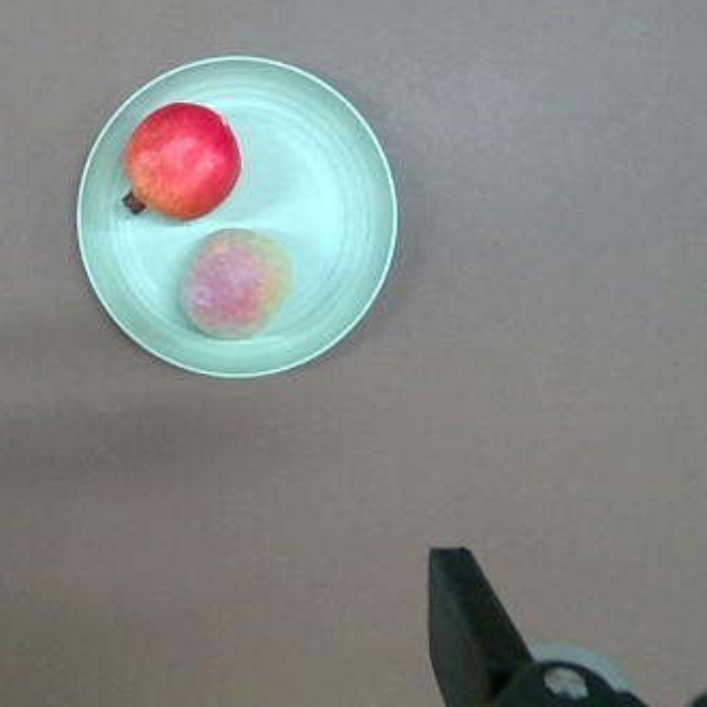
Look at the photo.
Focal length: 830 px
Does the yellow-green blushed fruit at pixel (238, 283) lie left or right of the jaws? right
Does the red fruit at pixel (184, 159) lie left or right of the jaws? left
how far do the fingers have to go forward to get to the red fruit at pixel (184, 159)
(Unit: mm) 386
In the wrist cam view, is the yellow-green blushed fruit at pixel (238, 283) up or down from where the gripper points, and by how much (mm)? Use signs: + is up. 4
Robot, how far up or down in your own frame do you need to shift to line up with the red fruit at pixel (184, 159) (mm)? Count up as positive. 85
